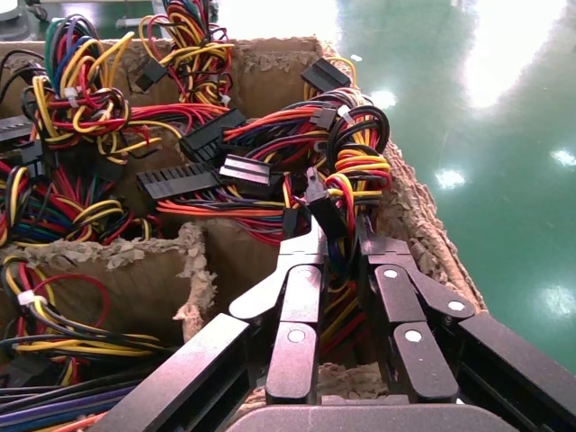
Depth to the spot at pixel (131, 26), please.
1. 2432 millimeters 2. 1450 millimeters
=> 1
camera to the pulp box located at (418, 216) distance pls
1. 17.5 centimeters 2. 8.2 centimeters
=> 1
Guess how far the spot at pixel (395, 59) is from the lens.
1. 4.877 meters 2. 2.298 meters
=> 2
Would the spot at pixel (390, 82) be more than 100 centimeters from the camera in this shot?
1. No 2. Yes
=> 2
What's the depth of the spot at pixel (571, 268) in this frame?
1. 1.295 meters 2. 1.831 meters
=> 1
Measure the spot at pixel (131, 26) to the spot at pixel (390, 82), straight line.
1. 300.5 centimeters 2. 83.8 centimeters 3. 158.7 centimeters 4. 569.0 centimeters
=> 3
